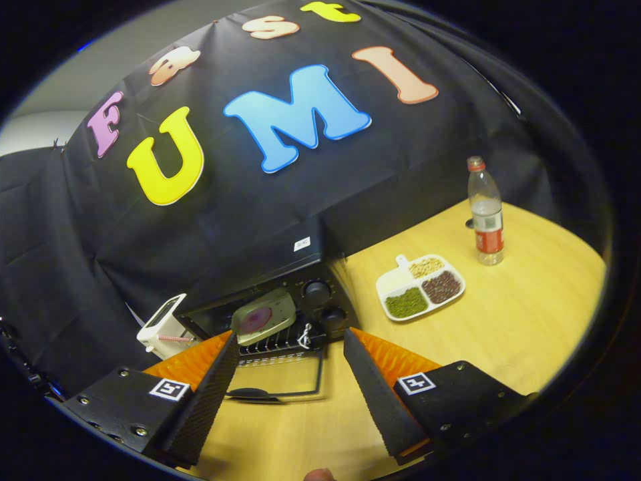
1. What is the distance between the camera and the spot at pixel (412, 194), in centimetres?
55.6cm.
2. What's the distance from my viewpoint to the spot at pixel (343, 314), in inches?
12.3in.
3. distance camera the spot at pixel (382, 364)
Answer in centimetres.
9.3cm.
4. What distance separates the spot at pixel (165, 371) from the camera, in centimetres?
6.7cm.
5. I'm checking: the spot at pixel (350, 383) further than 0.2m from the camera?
Yes.
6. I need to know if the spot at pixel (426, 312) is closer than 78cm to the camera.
Yes.
